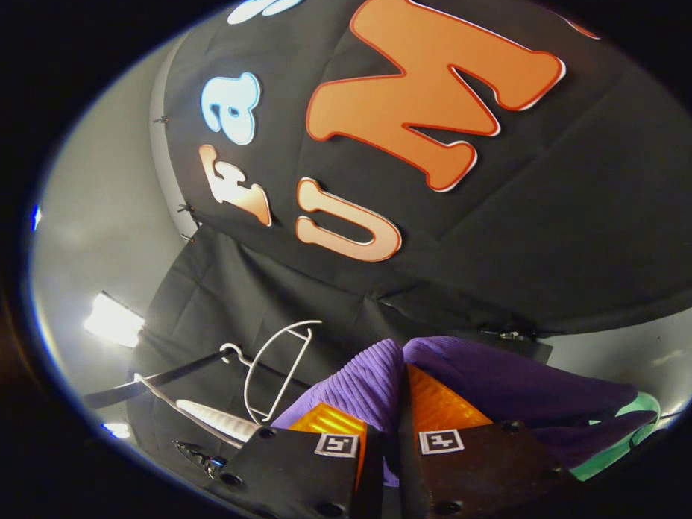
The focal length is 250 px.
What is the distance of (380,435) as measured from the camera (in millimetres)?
70

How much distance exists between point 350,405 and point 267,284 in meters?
1.07

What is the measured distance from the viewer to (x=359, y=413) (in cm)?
8.3

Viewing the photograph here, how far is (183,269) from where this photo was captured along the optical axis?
3.355 ft

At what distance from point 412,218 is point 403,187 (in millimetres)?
102

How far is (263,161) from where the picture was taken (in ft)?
1.85

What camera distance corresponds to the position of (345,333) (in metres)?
1.01

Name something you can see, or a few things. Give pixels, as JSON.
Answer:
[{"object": "white hanger", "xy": [274, 370]}, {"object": "rail", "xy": [151, 382]}]

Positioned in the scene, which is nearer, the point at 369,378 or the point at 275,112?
the point at 369,378

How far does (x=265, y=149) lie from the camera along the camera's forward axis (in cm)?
52.3

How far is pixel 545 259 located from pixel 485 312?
56.2 cm

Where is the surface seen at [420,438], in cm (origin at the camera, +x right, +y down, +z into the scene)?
(2.3, 7.3, 6.0)

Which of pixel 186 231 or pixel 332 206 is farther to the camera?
pixel 186 231

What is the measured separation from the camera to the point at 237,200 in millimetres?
782

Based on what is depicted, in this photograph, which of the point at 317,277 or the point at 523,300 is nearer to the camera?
the point at 523,300

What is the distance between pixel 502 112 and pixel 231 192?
32.19 inches

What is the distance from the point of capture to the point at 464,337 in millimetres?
969

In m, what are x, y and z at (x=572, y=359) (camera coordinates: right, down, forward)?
(1.226, 0.640, 0.758)
